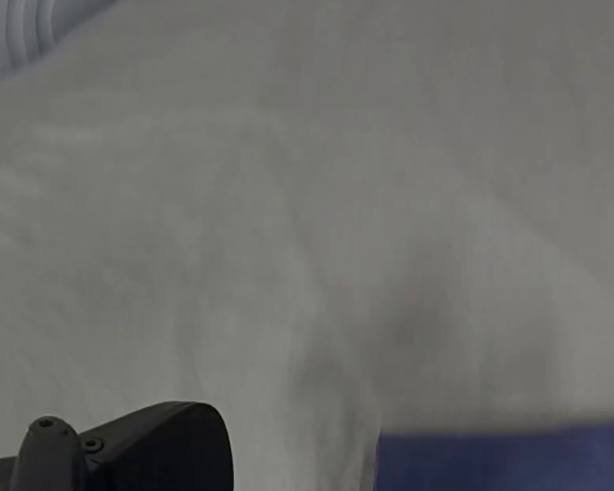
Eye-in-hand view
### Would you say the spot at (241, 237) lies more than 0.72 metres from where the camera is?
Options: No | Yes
No

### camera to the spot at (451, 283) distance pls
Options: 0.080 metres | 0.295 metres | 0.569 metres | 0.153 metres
0.295 metres

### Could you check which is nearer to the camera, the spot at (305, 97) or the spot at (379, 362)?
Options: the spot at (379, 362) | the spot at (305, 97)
the spot at (379, 362)

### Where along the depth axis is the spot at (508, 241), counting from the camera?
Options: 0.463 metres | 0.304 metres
0.304 metres

